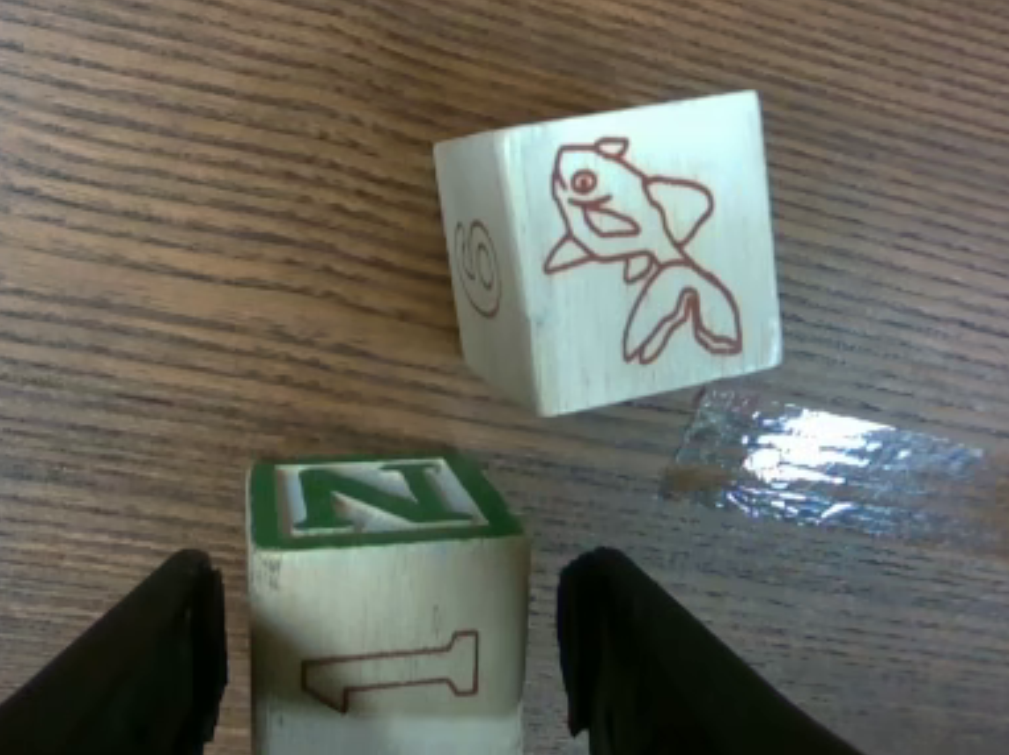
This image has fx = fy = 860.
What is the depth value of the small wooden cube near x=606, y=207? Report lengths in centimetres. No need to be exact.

9 cm or so.

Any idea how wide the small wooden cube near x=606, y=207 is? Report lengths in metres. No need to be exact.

Just about 0.04 m.

